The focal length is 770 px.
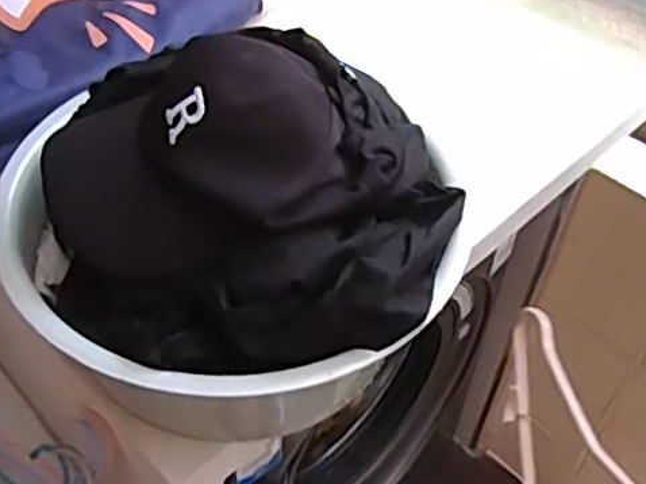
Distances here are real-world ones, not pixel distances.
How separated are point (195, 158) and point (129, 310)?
0.394 ft

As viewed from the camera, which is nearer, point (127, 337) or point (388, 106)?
point (127, 337)

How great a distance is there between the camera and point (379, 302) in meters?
0.512

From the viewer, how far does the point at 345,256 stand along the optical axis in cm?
52.2

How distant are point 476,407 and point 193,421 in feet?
3.291

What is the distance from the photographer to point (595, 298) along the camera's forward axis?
124.6cm

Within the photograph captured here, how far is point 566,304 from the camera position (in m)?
1.278

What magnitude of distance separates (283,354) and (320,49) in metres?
0.241

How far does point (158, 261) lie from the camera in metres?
0.567

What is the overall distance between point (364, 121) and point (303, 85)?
66 millimetres

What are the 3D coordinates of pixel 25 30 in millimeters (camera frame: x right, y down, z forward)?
(-355, -252, 875)

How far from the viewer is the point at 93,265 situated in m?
0.588

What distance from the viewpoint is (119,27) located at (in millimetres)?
892

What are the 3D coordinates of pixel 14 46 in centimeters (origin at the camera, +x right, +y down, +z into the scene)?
(-35.6, -22.6, 84.8)

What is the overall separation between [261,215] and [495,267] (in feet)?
2.471

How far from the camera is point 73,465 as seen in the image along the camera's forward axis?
696 mm

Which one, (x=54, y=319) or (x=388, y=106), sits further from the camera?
(x=388, y=106)

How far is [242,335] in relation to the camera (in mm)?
514

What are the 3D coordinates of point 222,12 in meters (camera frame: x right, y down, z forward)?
(-0.132, -0.299, 0.972)

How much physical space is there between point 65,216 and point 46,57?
1.094ft
